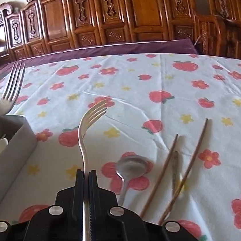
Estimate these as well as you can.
[request] Of the metal spoon at pixel (x=129, y=166) and point (x=26, y=20), which sits deeper in the scene?
[reply] point (x=26, y=20)
[request] From where this photo was taken, how far away is the box at pixel (x=0, y=168)?
[reply] approx. 0.207 meters
[request] Would you say the small metal utensil at pixel (x=175, y=168) is behind point (x=145, y=207), depth-wise, from the camera's view?
[reply] yes
